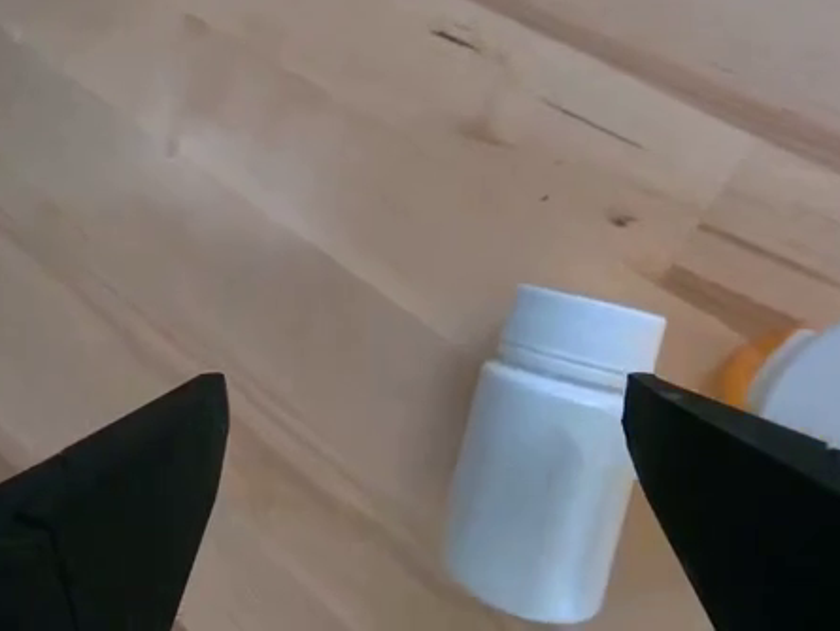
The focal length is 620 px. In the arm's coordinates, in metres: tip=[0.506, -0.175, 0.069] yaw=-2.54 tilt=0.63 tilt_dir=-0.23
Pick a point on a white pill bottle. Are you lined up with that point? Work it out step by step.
White pill bottle: at (552, 446)
Spot straight below the gripper: (491, 384)
Gap right in the picture: about 0.015 m
Gap up in the picture: about -0.012 m
Picture right, in the arm's axes = (cos(yaw), sin(yaw)) = (cos(-2.54), sin(-2.54)) = (-0.824, -0.566)
Picture up, in the arm's axes = (-sin(yaw), cos(yaw)) = (0.566, -0.824)
Move = gap right * picture right + gap up * picture up = 0.015 * (-0.824, -0.566) + (-0.012) * (0.566, -0.824) = (-0.019, 0.001) m
Target = tip + move = (0.506, -0.175) + (-0.019, 0.001) = (0.487, -0.174) m
Distance to move = sqrt((-0.019)^2 + 0.001^2) = 0.019 m
Lined up (within 0.02 m)? 0.019 < 0.02, so yes
